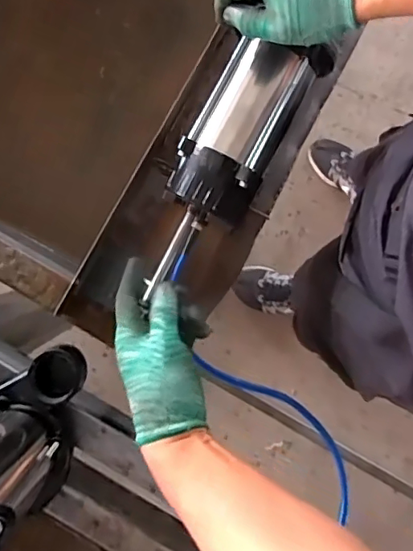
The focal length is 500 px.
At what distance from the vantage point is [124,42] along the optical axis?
29.36 inches

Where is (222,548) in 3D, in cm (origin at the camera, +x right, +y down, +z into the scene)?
(1.2, 18.0, 41.4)

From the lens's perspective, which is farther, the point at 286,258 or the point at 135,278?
the point at 286,258

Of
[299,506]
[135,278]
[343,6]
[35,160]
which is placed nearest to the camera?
[343,6]

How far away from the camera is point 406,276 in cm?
37.6

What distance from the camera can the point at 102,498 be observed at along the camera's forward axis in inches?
24.97

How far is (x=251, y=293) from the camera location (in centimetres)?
136.3

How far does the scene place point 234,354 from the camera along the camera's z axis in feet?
4.650

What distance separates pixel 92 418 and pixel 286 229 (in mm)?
901

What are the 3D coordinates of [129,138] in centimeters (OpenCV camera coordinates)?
(-12.7, -23.2, 79.8)

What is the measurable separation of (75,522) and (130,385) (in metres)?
0.228

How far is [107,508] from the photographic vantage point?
626 mm

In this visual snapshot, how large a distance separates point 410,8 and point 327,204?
40.73 inches

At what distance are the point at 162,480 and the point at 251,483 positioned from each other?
74mm

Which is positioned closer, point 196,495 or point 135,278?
point 196,495

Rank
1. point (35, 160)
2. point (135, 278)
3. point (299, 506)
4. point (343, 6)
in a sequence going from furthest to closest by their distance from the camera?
point (35, 160)
point (135, 278)
point (299, 506)
point (343, 6)

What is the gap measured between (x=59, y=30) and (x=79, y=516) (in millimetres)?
642

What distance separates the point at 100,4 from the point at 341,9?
0.476m

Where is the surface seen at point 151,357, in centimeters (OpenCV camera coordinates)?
(-4.8, 6.3, 47.3)

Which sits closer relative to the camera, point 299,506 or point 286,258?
point 299,506

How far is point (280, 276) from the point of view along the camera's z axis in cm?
133.7

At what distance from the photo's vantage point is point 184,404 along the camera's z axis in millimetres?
470

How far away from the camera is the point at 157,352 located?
1.551ft
